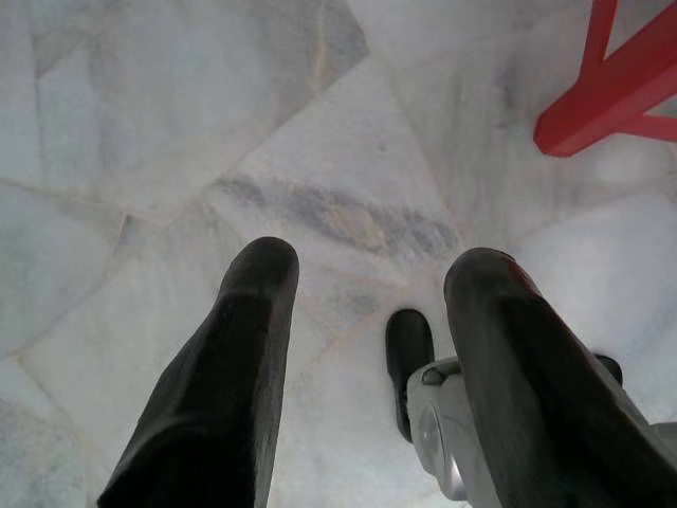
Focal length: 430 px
<question>I'd like the distance from the camera to the point at (413, 322).</question>
<answer>About 649 mm.</answer>
<question>I'd like the distance from the camera to the point at (413, 331).</question>
<answer>About 642 mm.</answer>
<question>I'd like the distance from the camera to the point at (607, 381).</question>
<answer>About 68 mm.</answer>
<question>I'd like the distance from the camera to the point at (391, 233).</question>
<answer>About 680 mm.</answer>
<question>I'd like the distance from the camera to the point at (444, 471).</question>
<answer>About 289 mm.</answer>
<question>I'd like the distance from the camera to the point at (600, 211).</question>
<answer>About 674 mm.</answer>
